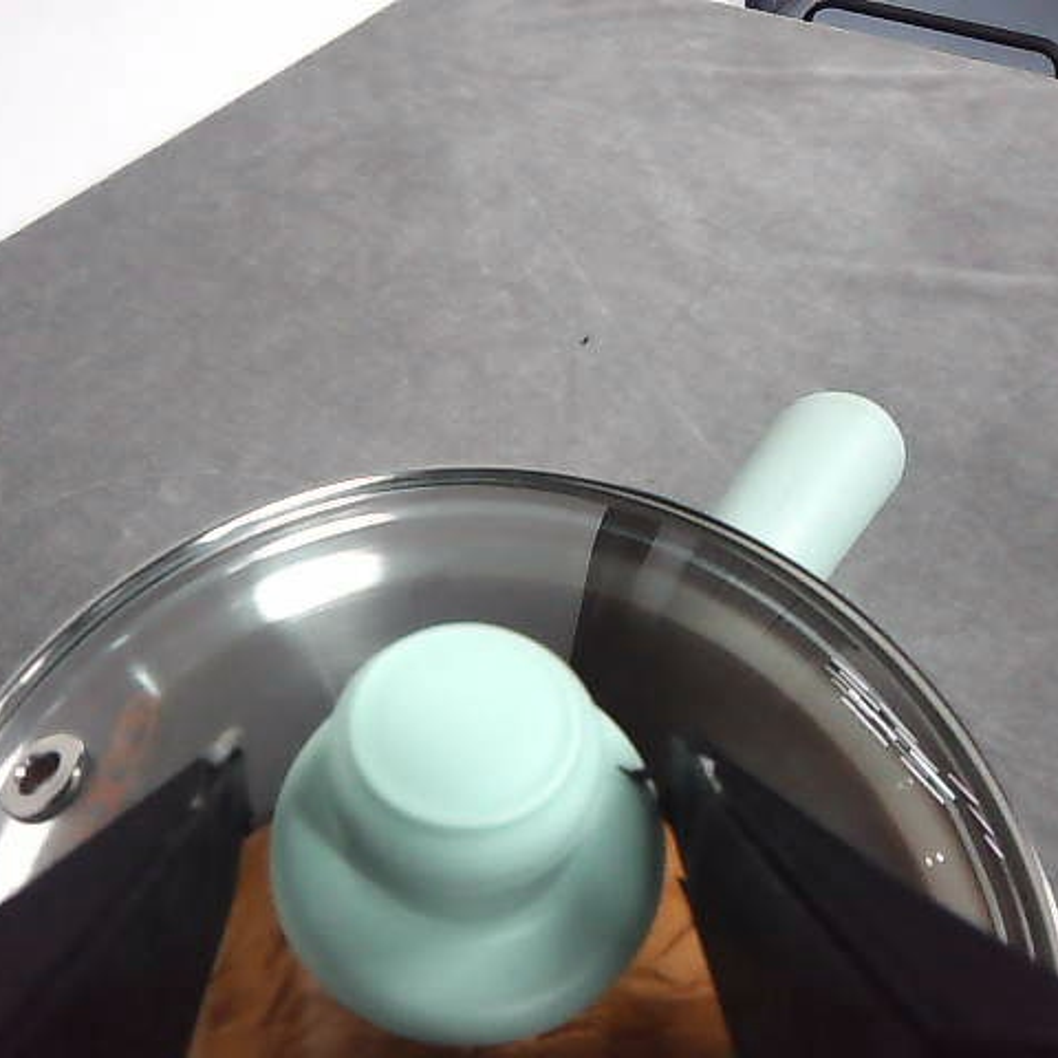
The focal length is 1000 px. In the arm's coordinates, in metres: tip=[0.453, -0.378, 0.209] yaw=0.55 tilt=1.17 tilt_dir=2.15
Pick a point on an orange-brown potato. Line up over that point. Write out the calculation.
Orange-brown potato: at (267, 995)
Going straight down, the gripper lands at: (467, 770)
Error right in the image ≈ -0.028 m
Error up in the image ≈ -0.016 m
Image right, in the arm's axes = (cos(yaw), sin(yaw)) = (cos(0.55), sin(0.55)) = (0.853, 0.523)
Image up, in the arm's axes = (-sin(yaw), cos(yaw)) = (-0.523, 0.853)
Move = error right × image right + error up × image up = -0.028 × (0.853, 0.523) + (-0.016) × (-0.523, 0.853) = (-0.016, -0.028) m
Goal = tip + move = (0.453, -0.378) + (-0.016, -0.028) = (0.437, -0.406) m
Length of the move = √((-0.016)² + (-0.028)²) = 0.032 m
Lined up before the move (within 0.02 m)? 0.032 ≥ 0.02, so no
